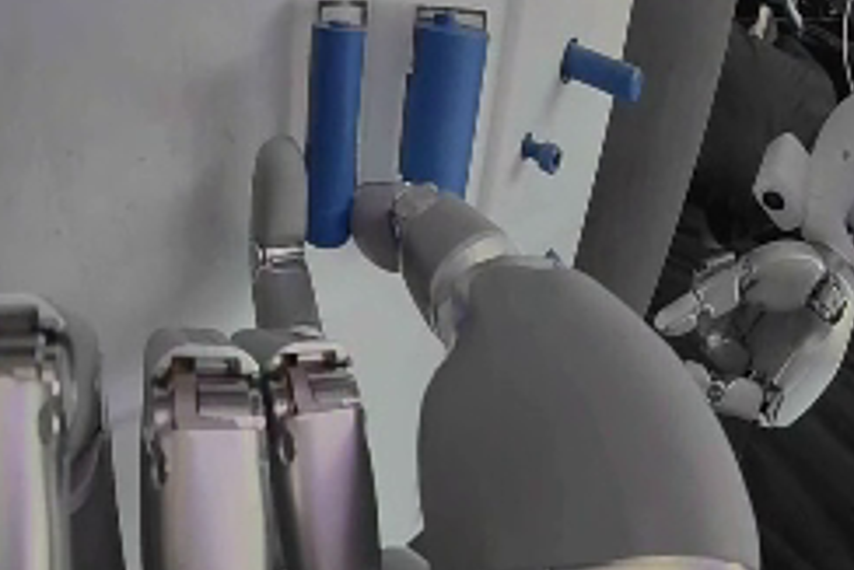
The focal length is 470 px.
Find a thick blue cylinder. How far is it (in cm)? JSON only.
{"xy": [442, 92], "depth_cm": 15.3}
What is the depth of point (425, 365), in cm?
25.2
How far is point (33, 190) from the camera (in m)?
0.103
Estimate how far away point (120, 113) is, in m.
0.113
